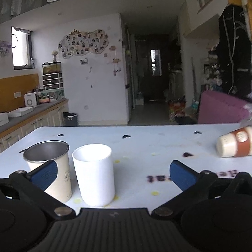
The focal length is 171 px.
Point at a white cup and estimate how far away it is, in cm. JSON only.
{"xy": [93, 175], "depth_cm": 24.2}
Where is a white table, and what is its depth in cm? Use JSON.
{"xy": [148, 144], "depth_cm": 49.3}
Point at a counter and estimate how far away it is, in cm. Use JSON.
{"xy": [6, 122], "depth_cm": 161.9}
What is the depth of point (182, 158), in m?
0.40
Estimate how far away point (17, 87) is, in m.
2.36
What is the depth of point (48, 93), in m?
2.76
